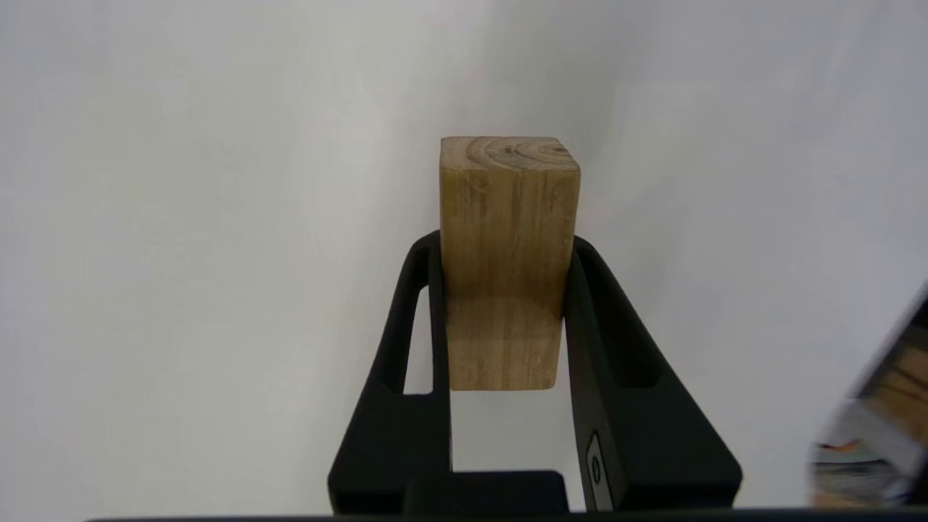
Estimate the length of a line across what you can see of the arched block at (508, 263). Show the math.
Real size ≈ 2.8 cm
Endpoints: (441, 263), (569, 263)
Size in pixels = 569 − 441 = 128 px
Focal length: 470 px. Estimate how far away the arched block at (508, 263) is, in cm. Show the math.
Depth = focal length × real size ÷ size in pixels = 470 × 2.8 ÷ 128 = 10.3 cm
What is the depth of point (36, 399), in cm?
21.1
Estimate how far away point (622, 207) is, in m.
0.190
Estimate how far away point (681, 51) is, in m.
0.171
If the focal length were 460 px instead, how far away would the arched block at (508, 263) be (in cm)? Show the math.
Depth = focal length × real size ÷ size in pixels = 460 × 2.8 ÷ 128 = 10.1 cm
